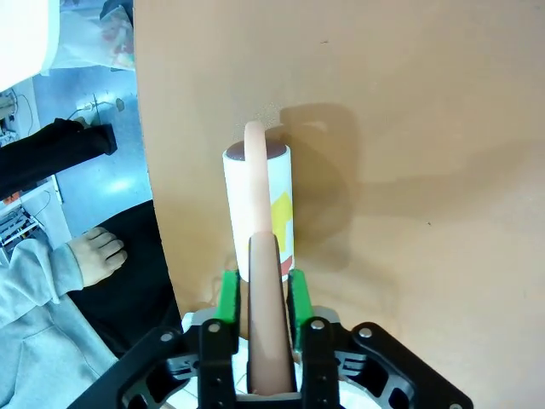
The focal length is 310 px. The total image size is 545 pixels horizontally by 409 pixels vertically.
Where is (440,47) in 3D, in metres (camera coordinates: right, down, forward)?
(0.097, -0.095, 0.143)

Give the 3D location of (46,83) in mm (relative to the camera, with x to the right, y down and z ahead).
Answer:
(-1767, -993, 1789)

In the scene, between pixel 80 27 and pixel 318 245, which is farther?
pixel 80 27

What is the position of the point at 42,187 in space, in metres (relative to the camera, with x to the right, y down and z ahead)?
(-2.142, -0.219, 2.291)

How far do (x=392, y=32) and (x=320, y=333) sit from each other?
0.167m

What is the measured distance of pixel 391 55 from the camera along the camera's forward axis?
0.527 ft

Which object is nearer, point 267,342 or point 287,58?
point 267,342

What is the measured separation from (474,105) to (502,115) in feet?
0.062

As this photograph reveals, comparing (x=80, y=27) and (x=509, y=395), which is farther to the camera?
(x=80, y=27)

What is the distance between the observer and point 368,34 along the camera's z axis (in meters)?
0.161

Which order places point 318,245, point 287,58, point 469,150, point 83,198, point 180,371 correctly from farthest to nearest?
point 83,198, point 318,245, point 287,58, point 469,150, point 180,371

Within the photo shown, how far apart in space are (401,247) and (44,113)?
2.805 meters

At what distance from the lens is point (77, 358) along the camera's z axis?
0.434m

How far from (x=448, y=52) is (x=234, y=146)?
0.507 feet

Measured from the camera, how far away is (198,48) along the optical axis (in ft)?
0.732

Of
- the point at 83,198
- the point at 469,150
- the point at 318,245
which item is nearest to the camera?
the point at 469,150

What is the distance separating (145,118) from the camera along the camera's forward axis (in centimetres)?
28.6

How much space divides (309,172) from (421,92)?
100 millimetres

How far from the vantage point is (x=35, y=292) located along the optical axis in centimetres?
41.9

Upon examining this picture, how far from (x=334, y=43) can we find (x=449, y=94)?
0.078m

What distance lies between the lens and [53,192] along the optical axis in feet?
7.641

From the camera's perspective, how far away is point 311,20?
17.4 cm

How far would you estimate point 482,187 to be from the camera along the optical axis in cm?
16.5
